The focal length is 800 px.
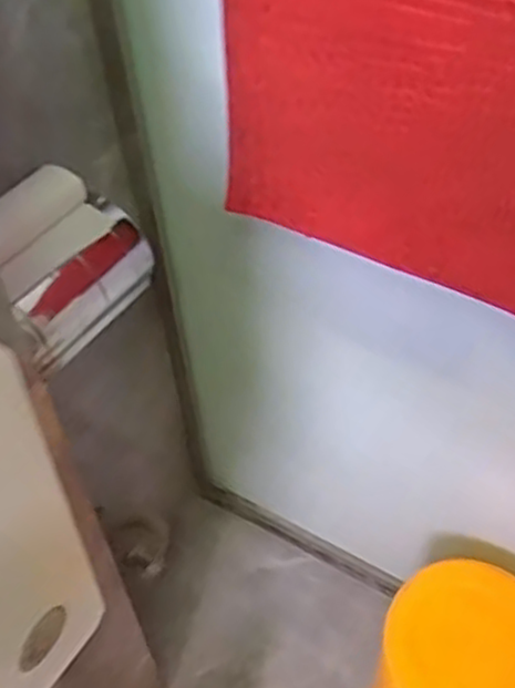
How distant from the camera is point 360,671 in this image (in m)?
1.371

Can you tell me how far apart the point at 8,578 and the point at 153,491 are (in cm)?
83.5

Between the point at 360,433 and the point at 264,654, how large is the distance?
49.1 cm

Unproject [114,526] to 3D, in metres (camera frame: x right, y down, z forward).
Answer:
(-0.216, 0.279, 1.270)

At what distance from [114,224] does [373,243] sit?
30.0cm

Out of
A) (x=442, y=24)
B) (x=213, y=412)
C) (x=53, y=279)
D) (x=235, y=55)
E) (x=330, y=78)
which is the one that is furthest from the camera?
(x=213, y=412)

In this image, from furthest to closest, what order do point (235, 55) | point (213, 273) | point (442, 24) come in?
point (213, 273)
point (235, 55)
point (442, 24)

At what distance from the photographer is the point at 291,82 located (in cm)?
72.4

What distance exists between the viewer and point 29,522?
624 millimetres

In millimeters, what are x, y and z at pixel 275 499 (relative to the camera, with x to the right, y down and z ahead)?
(32, 265, 1389)

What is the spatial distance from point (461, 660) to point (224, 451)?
519mm

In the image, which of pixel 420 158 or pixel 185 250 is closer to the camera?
pixel 420 158

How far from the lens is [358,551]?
4.563ft

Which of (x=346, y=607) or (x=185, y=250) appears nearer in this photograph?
(x=185, y=250)

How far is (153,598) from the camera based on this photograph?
4.621 ft

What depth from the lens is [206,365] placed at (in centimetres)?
123.0

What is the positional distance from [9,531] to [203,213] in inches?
20.30

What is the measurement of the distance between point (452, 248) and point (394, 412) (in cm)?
36.0

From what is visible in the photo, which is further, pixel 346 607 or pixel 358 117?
pixel 346 607

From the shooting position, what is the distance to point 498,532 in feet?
3.731

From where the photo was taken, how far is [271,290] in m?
1.037

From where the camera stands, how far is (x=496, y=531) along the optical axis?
1136 mm

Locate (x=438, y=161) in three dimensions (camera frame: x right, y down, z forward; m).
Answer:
(0.158, -0.160, 0.680)
